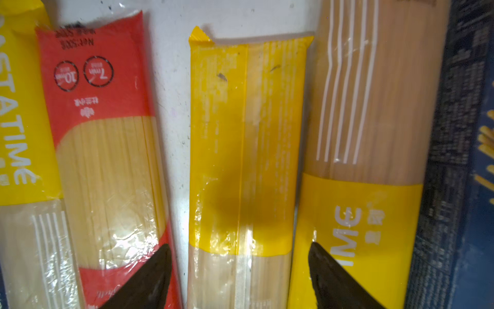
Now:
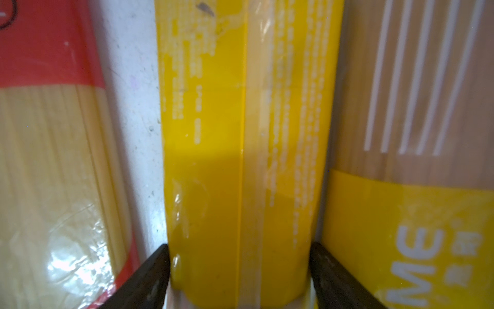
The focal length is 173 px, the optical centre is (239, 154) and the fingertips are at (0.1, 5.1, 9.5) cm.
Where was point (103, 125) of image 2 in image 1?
[155, 140]
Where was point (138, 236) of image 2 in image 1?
[171, 214]
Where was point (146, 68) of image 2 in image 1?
[181, 103]
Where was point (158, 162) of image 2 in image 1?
[187, 165]
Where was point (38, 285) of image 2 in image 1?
[112, 240]
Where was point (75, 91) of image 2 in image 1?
[141, 120]
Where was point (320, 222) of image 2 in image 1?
[296, 206]
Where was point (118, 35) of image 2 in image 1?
[164, 82]
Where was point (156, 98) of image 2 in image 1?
[187, 122]
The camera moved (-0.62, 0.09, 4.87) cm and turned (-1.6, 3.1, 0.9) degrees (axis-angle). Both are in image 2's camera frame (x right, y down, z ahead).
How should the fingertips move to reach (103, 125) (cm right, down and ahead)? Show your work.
In image 1: (155, 140)
Lens distortion: small
Without the rotation = (155, 140) rotated by (1.6, -3.1, -0.9) degrees = (143, 136)
Parallax in x = 143 - 103 = 40 px
Pixels from centre = 143 - 239 = -96 px
Depth = (focal length * move right - pixels from centre * move ahead) / parallax = (173 * (-0.62) - (-96) * 4.87) / 40 = (-107.26 - (-467.52)) / 40 = 360.26 / 40 = 9.0 cm
Right of the camera = (x - centre x) * depth / focal length = (103 - 239) * 9.0 / 173 = -7.1 cm
Down from the camera = (y - centre y) * depth / focal length = (125 - 154) * 9.0 / 173 = -1.5 cm
Offset = (right, down, depth) - fingertips = (-7.1, -1.5, 9.0) - (0.1, 5.1, 9.5) = (-7.2, -6.6, -0.5) cm
Is that point where the fingertips would close? no
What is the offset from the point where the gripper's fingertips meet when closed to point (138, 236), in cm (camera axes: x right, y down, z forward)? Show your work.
In image 1: (171, 214)
Lens distortion: small
Without the rotation = (171, 214) rotated by (1.6, -3.1, -0.9) degrees = (162, 211)
Parallax in y = 211 - 236 = -25 px
Pixels from centre = 211 - 154 = 57 px
Depth = (focal length * move down - pixels from centre * move ahead) / parallax = (173 * 0.09 - 57 * 4.87) / (-25) = (15.57 - 277.59) / (-25) = -262.02 / (-25) = 10.5 cm
Right of the camera ≈ -6.2 cm
Down from the camera ≈ 4.6 cm
Offset = (right, down, depth) - fingertips = (-6.2, 4.6, 10.5) - (0.1, 5.1, 9.5) = (-6.3, -0.5, 1.0) cm
Is that point where the fingertips would close? no
